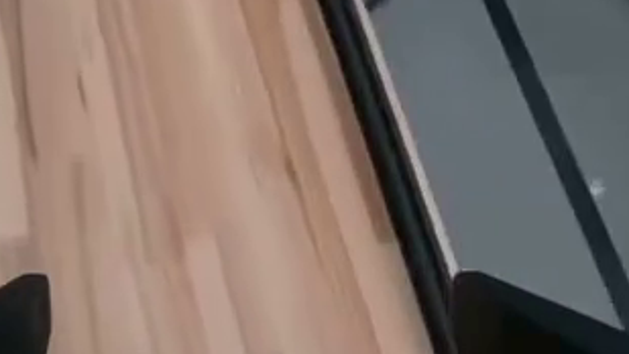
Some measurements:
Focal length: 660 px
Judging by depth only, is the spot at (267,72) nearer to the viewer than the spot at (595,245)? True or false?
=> True.
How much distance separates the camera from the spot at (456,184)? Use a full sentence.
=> The image puts the spot at (456,184) at a depth of 163 cm.
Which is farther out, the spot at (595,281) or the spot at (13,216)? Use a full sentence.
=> Depth comparison of the spot at (595,281) and the spot at (13,216): the farther is the spot at (595,281).
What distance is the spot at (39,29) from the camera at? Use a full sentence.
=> The camera depth at the spot at (39,29) is 45 cm.
